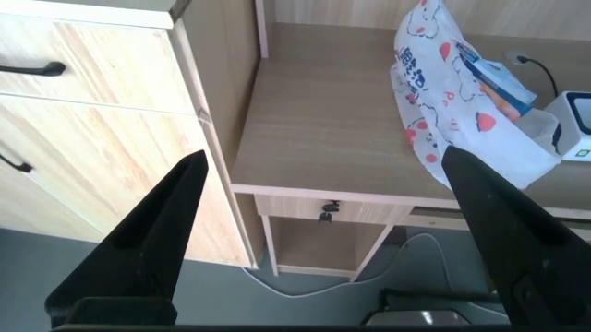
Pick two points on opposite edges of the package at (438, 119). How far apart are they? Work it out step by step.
Physical span ≈ 13.2 cm
Opposite edges: (410, 141), (482, 87)
Apparent span = √((482 - 410)² + (141 - 87)²) = 90 px
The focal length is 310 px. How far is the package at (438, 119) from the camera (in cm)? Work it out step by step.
Depth = focal length · physical span / apparent span = 310 · 13.2 / 90 = 45.5 cm
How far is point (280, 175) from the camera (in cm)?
50.3
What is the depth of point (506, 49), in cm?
71.4
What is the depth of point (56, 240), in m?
1.176
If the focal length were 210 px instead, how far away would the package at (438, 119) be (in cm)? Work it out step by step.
Depth = focal length · physical span / apparent span = 210 · 13.2 / 90 = 30.8 cm
